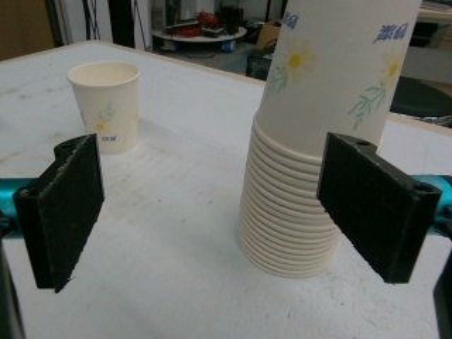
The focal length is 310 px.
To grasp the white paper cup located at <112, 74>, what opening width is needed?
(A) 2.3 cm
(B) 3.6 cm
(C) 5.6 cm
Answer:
C
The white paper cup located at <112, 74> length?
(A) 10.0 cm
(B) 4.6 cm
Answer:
A
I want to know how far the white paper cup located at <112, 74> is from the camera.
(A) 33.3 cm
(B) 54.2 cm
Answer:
A
